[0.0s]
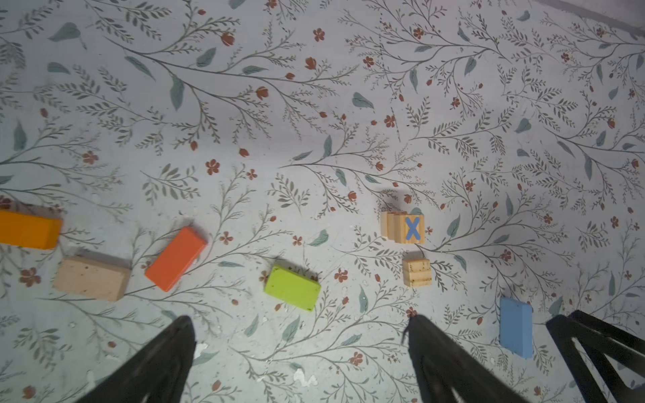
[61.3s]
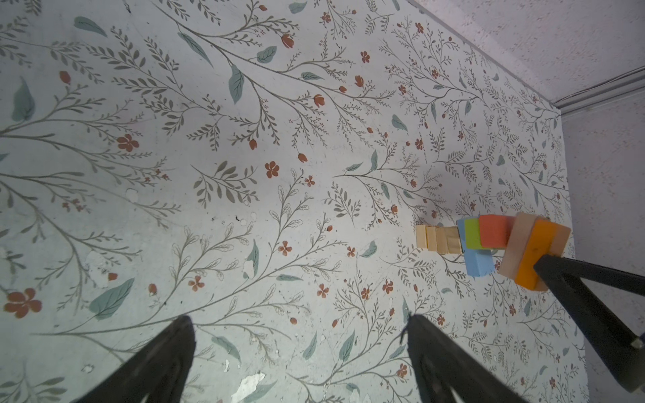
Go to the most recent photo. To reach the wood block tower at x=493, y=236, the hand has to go right.
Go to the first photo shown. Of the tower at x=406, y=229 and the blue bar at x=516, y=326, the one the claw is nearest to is the tower.
